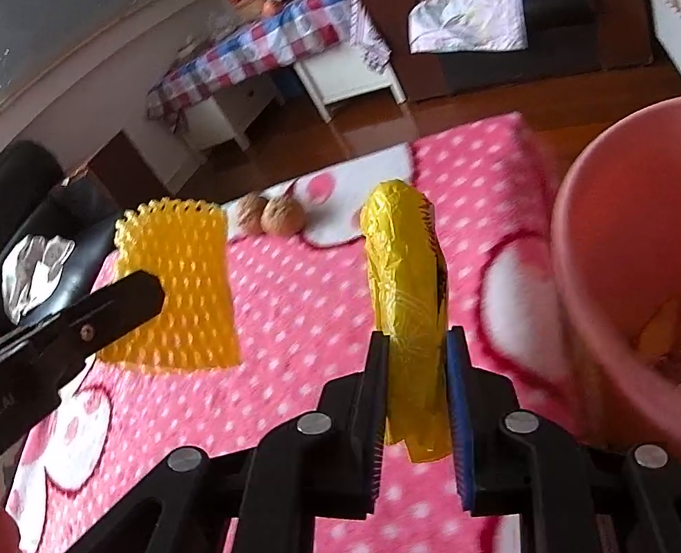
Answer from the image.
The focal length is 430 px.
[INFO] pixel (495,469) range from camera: 7.1 centimetres
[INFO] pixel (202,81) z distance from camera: 176.5 centimetres
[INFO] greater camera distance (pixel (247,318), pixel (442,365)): pixel (247,318)
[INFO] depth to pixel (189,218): 18.3 centimetres
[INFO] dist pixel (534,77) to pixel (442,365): 140.3 centimetres
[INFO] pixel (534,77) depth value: 119.0 centimetres
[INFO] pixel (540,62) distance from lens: 113.6 centimetres
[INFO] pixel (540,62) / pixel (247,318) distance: 129.7 centimetres
